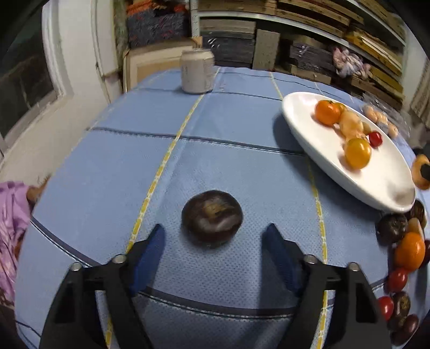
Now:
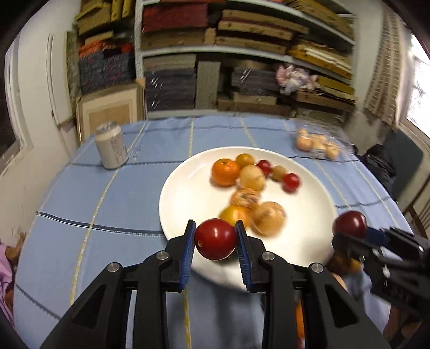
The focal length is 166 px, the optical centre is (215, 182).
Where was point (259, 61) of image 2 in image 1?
[316, 40]
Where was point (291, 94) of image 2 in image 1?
[346, 77]
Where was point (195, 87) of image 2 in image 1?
[253, 52]
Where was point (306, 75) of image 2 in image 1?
[360, 62]
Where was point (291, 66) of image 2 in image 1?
[347, 51]
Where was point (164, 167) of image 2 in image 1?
[258, 99]
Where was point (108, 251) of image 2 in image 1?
[211, 162]
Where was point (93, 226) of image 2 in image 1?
[182, 137]
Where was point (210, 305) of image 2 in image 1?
[342, 230]
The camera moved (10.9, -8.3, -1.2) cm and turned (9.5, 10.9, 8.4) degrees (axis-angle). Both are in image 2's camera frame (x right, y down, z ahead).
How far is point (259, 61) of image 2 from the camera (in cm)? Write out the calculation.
In image 1: (316, 40)
Lens distortion: too large to triangulate
Depth by eye ≈ 101.6 cm
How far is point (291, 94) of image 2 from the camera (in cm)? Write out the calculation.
In image 1: (346, 77)
Lens distortion: too large to triangulate
Depth by eye ≈ 106.9 cm
